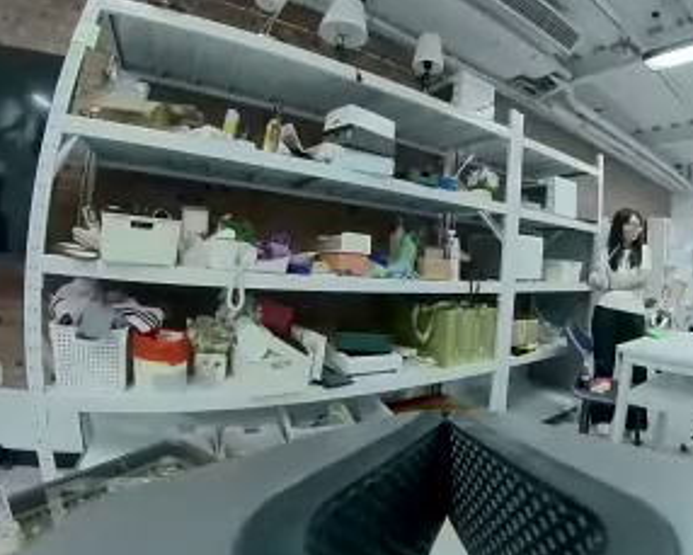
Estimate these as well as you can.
The z-distance from the camera to point 660,190 is 13 feet.
The estimated depth of point 376,233 from the camera is 7 feet.
Point 260,105 appears at a camera distance of 6 feet.
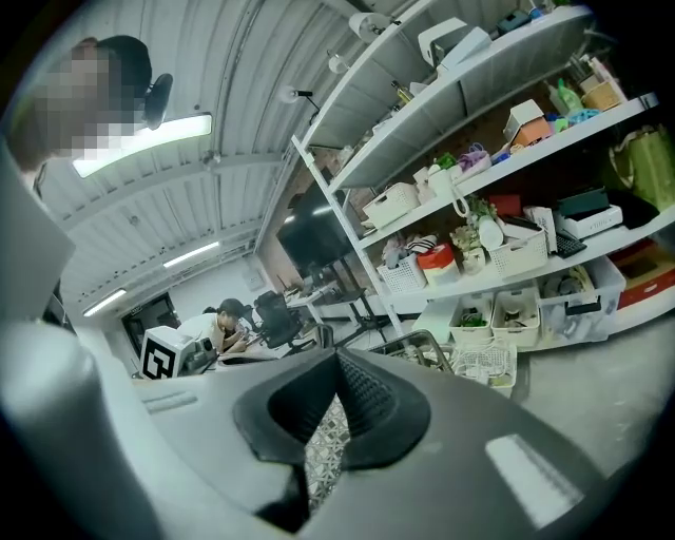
The z-distance from the camera to point 200,209 is 7 feet.
The estimated depth of point 235,229 from the camera is 11 feet.
Point 288,200 appears at a camera distance of 8 feet.
